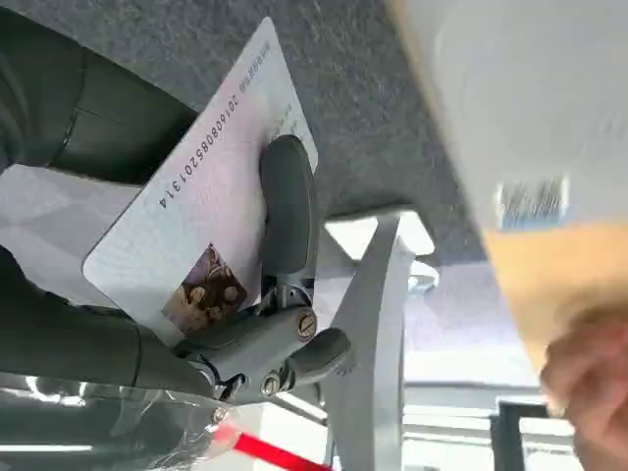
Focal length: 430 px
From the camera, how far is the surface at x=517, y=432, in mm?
3069 millimetres
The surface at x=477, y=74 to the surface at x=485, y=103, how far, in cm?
1.0 centimetres
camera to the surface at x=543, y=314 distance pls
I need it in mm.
294 millimetres
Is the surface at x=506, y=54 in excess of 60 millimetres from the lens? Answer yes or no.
yes
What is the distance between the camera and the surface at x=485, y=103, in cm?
12.3 centimetres
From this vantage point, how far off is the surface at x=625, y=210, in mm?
153 millimetres
